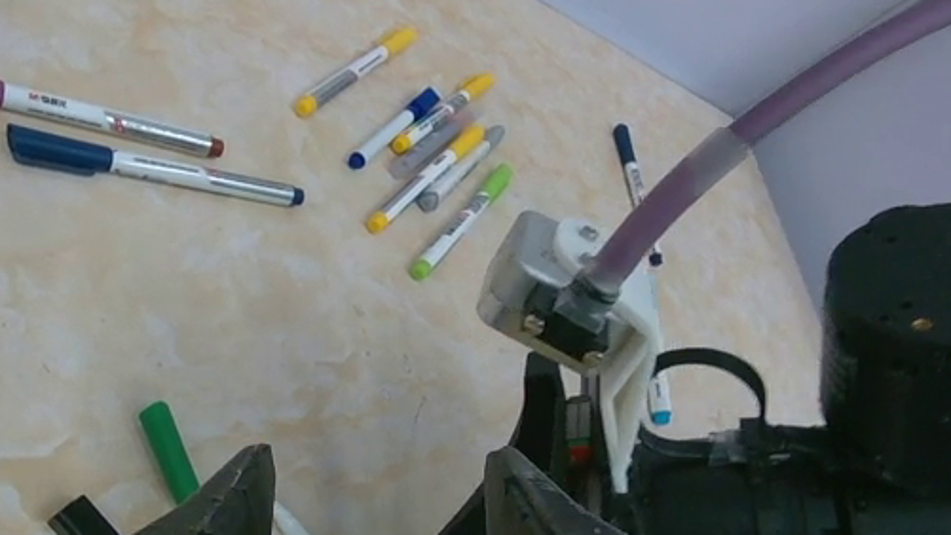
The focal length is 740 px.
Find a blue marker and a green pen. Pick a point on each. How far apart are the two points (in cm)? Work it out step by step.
Blue marker: at (33, 147), depth ≈ 30.0 cm
Green pen: at (496, 181), depth ≈ 49.7 cm
Gap in the image plane ≈ 22.3 cm
Depth gap = 49.7 − 30.0 = 19.7 cm
Total distance = √(gap in the image plane² + depth gap²) = √(22.3² + 19.7²) = 29.8 cm
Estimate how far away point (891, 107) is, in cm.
80.7
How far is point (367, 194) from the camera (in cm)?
42.9
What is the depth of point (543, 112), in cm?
59.5
